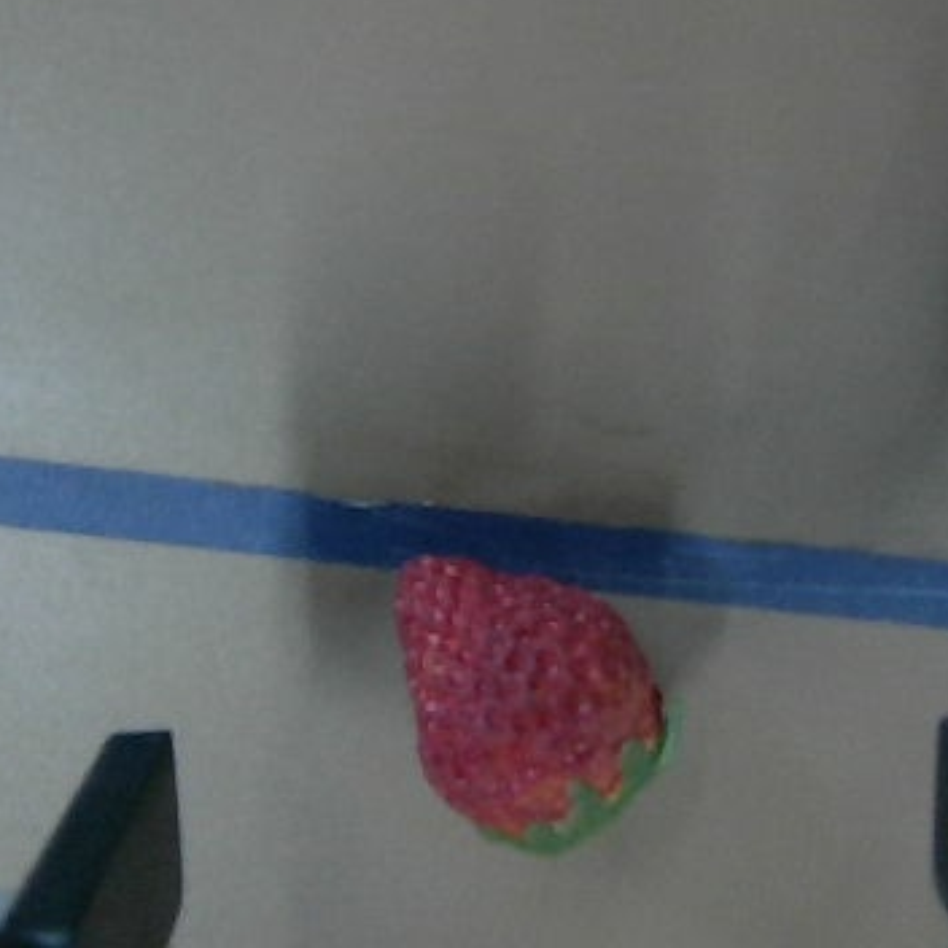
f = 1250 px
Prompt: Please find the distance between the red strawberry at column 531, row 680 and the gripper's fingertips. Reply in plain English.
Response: Measured from the fingertips, the red strawberry at column 531, row 680 is 19 millimeters away.

